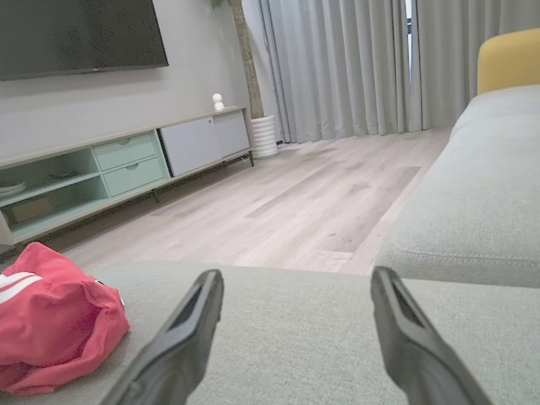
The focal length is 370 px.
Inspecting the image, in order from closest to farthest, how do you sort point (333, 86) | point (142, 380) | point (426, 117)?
point (142, 380) < point (426, 117) < point (333, 86)

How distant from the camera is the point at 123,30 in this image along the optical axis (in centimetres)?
246.3

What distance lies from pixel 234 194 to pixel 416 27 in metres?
2.160

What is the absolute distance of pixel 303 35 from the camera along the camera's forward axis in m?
3.668

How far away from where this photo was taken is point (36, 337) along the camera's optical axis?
0.291 metres

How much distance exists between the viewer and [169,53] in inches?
113.76

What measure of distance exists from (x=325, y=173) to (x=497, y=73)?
1208 mm

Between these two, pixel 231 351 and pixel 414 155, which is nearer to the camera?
pixel 231 351

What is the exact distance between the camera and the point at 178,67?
9.712 ft

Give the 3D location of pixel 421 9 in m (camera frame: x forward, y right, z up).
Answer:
(3.106, 1.237, 1.568)

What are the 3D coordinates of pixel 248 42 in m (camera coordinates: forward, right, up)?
(3.285, -0.175, 1.332)

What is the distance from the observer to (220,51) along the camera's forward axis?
132.09 inches

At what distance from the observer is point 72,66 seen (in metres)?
2.189

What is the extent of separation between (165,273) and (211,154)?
2277 mm

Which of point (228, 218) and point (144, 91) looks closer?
point (228, 218)

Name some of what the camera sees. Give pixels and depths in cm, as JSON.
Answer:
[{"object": "TV cabinet", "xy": [98, 169], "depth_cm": 204.5}, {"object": "garment", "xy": [31, 325], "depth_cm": 29.1}]

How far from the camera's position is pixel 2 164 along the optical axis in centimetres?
173.5

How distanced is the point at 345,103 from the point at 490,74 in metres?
1.516
